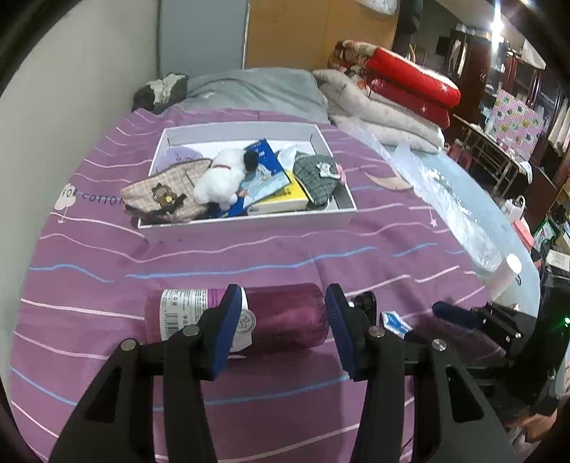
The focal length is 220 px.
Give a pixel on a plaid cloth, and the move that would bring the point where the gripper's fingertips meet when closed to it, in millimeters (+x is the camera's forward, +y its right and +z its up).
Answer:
[317,175], offset (136, 44, 110)

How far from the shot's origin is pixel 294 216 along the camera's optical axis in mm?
246

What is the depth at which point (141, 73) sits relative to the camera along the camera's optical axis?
1.869 ft

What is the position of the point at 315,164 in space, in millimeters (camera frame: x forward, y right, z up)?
(278, 44, 94)

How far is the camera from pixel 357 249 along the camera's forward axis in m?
0.24

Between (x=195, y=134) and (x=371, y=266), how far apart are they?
13.01 inches

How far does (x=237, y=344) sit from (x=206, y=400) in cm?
5.3

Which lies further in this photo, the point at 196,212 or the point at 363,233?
the point at 363,233

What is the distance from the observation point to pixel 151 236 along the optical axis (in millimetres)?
214

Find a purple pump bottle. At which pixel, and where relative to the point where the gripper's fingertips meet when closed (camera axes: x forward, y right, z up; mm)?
[285, 317], offset (10, 2, -21)

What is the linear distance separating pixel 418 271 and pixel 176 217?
271 mm

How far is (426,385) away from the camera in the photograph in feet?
0.15

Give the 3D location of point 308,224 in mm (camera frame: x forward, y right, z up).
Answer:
(260, 31, 12)

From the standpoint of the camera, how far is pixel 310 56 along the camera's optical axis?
2.658 ft

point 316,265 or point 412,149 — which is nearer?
point 316,265

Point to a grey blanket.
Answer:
[257,87]

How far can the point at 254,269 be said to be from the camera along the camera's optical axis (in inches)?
8.26

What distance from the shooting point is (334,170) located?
27.8 cm

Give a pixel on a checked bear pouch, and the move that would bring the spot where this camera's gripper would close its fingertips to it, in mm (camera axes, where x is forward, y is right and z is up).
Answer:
(164,196), offset (71, -123, 75)

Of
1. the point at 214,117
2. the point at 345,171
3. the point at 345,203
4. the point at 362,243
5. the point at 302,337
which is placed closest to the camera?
the point at 302,337

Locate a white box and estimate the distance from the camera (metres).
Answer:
(249, 223), 0.236 metres

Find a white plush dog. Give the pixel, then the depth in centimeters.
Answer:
(221, 178), 20.8 centimeters

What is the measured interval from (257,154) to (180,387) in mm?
229
